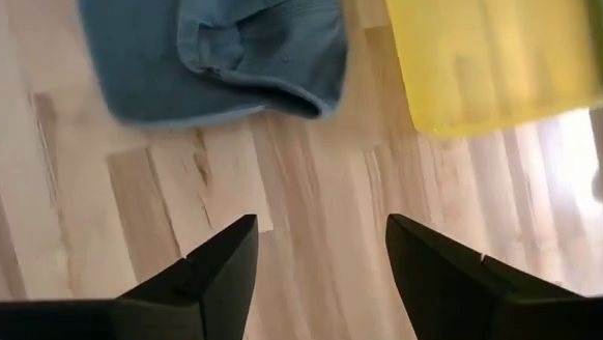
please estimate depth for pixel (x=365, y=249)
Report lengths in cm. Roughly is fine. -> 35 centimeters
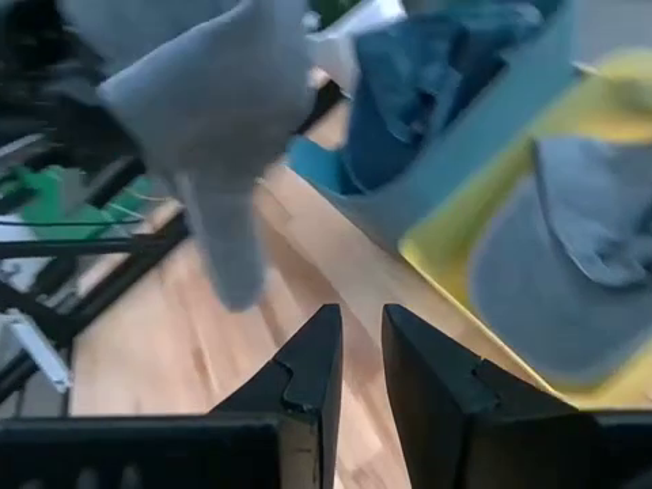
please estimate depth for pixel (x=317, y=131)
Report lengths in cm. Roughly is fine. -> 73 centimeters
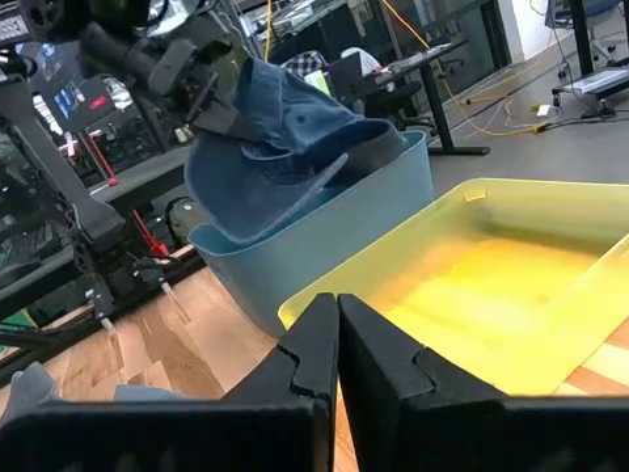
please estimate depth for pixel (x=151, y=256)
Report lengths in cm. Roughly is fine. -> 79 centimeters
